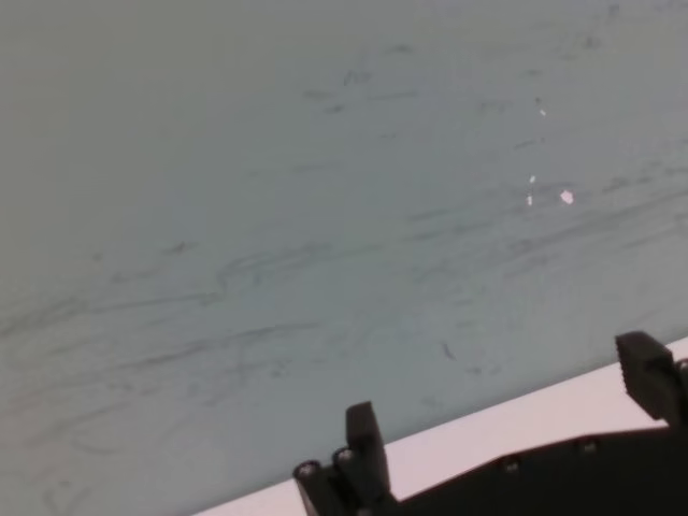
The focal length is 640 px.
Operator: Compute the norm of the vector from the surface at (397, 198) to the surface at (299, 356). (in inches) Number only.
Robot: 4.6
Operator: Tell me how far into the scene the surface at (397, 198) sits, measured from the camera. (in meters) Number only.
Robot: 0.402
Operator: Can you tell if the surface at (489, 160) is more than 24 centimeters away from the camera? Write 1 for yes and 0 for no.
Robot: 1
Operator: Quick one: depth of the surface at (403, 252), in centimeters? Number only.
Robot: 40.9
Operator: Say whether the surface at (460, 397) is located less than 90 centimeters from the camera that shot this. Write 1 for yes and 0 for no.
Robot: 1
